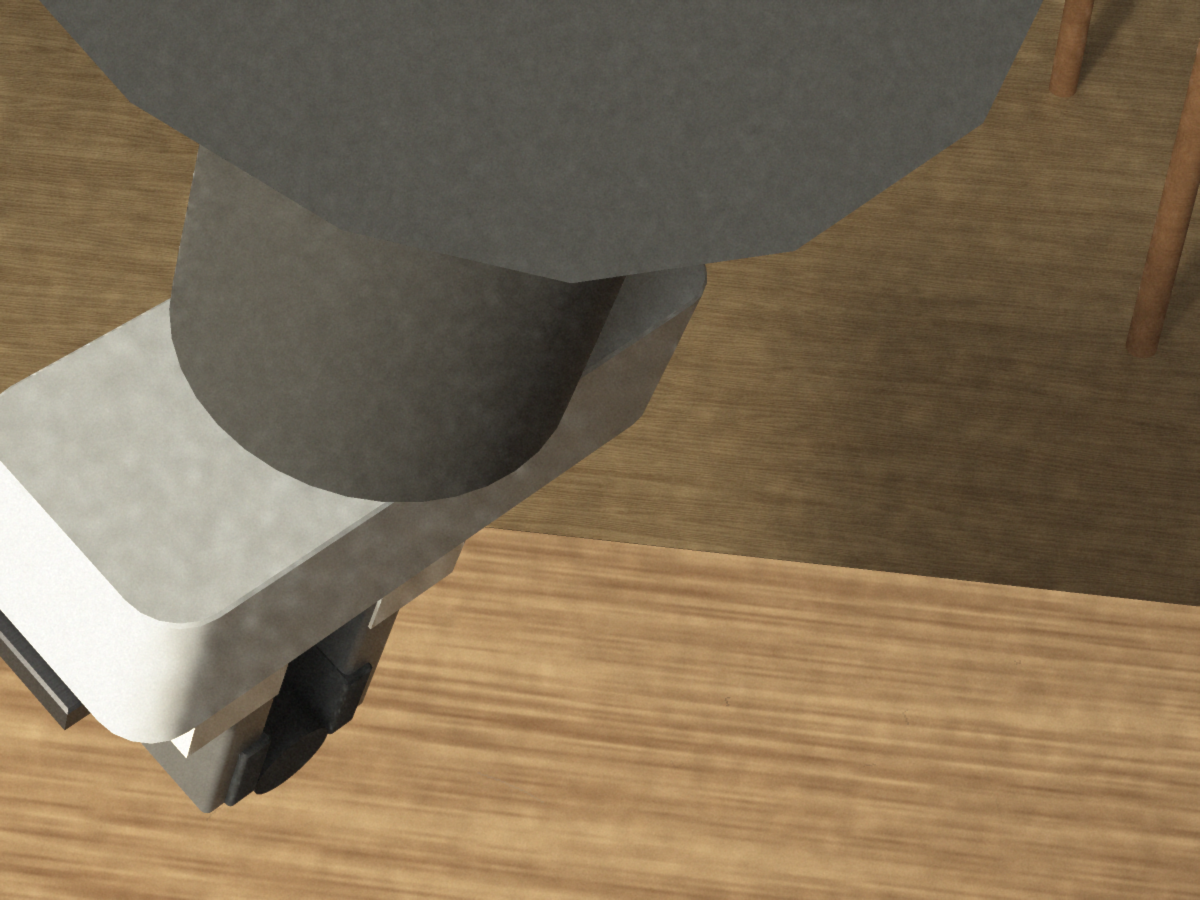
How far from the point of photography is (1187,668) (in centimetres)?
82.3

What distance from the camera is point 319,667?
0.422 metres

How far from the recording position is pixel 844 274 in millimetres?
2113

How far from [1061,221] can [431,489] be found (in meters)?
1.921

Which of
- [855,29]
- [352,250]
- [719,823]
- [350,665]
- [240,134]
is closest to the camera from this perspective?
[855,29]

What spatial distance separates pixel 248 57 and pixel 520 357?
0.089 metres

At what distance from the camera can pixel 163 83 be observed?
0.219 metres

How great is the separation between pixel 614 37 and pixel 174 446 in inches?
5.40

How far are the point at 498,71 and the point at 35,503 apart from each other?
0.128m

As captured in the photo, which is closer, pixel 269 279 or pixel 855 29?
pixel 855 29

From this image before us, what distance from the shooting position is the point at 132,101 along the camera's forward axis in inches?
8.75

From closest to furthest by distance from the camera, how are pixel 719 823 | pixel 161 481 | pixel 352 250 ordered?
1. pixel 352 250
2. pixel 161 481
3. pixel 719 823

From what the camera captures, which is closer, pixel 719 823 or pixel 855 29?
pixel 855 29

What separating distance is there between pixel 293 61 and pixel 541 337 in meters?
0.087

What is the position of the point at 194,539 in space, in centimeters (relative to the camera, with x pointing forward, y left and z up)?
(30.9, 5.5, -1.2)

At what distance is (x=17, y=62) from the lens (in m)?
2.326

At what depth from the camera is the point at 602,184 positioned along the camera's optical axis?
0.211m

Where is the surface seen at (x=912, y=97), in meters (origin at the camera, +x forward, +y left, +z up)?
(0.193, -0.027, 0.030)

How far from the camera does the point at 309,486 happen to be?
0.319 m

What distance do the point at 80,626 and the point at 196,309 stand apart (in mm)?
47

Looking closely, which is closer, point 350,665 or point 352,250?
point 352,250

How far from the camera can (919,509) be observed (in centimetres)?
191.0

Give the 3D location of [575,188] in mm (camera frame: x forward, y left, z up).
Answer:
(212, 2, 24)
